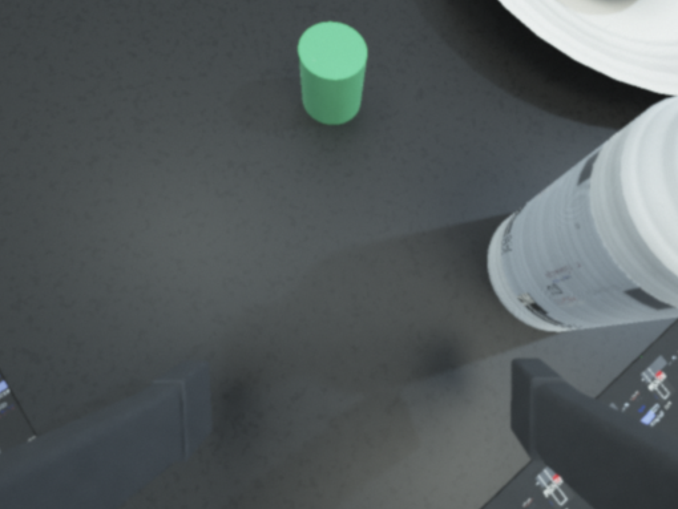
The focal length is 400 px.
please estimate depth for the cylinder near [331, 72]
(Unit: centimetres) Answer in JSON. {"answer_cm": 16.7}
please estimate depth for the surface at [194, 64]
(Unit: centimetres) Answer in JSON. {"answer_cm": 20.4}
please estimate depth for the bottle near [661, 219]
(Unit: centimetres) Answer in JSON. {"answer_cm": 9.0}
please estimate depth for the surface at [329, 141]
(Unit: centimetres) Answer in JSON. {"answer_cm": 19.6}
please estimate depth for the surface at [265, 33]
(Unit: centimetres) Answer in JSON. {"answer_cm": 21.0}
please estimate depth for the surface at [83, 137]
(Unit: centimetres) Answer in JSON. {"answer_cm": 19.2}
